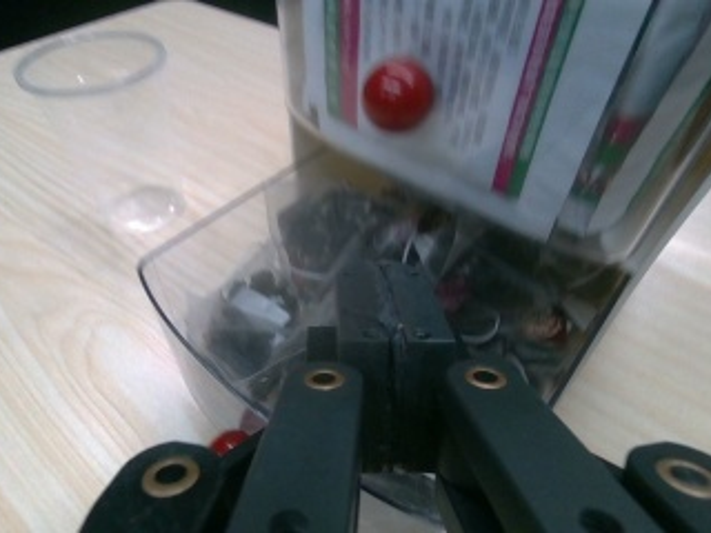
sensor-to-spot at pixel column 314, row 132 distance (inches) ... 6.4
sensor-to-spot at pixel column 289, row 420 distance (inches) ... 2.5
sensor-to-sachets at column 305, row 227 distance (inches) ... 7.5
sensor-to-spot at pixel column 465, row 41 distance (inches) ... 4.2
sensor-to-spot at pixel column 203, row 436 distance (inches) ... 7.8
sensor-to-spot at pixel column 478, row 409 distance (inches) ... 2.6
the spot at pixel column 34, row 418 vs the spot at pixel column 305, row 41 closest ... spot at pixel column 305, row 41
